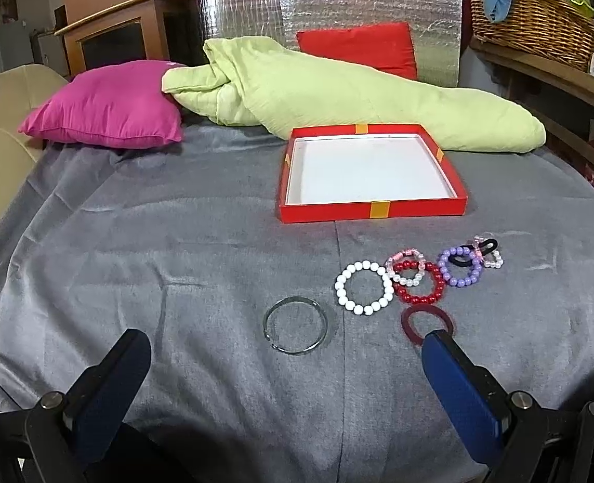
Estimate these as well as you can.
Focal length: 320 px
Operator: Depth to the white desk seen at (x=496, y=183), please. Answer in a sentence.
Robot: I can't find the white desk in this picture.
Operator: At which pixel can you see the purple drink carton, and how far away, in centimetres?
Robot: I don't see the purple drink carton anywhere in the frame.
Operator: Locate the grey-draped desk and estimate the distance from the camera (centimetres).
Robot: (x=129, y=247), 40.9cm
